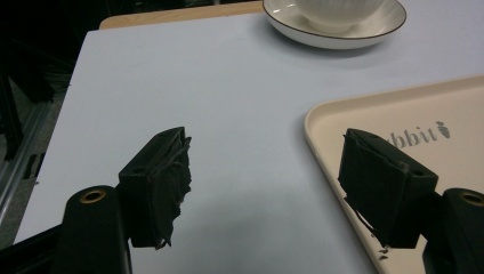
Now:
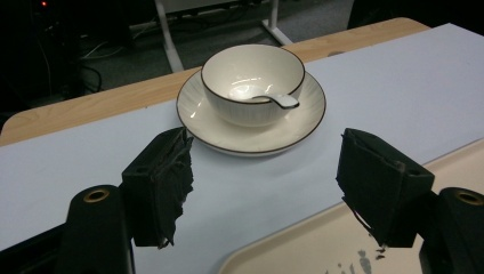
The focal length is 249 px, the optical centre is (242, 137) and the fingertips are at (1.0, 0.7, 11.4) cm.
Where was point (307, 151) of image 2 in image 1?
[383, 55]
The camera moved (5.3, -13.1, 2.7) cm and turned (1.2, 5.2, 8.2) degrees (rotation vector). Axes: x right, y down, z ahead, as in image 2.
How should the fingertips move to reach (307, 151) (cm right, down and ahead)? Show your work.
Match in image 1: (383, 55)
Lens distortion: small
Without the rotation = (383, 55) rotated by (-1.2, -5.2, -8.2) degrees = (342, 47)
Shift in y = 47 - 151 = -104 px
Pixels from centre = 47 - 137 = -90 px
Depth = (focal length × move down - pixels from centre × move ahead) / shift = (249 × (-13.1) - (-90) × 2.7) / (-104) = (-3261.9 - (-243)) / (-104) = -3018.9 / (-104) = 29.0 cm
Right of the camera = (x - centre x) × depth / focal length = (307 - 242) × 29.0 / 249 = 7.6 cm
Down from the camera = (y - centre y) × depth / focal length = (151 - 137) × 29.0 / 249 = 1.6 cm
From the fingertips = (right, down, depth) - fingertips = (7.6, 1.6, 29.0) - (1.0, 0.7, 11.4) = (6.6, 0.9, 17.6) cm
Would the fingertips close on that exact spot? no
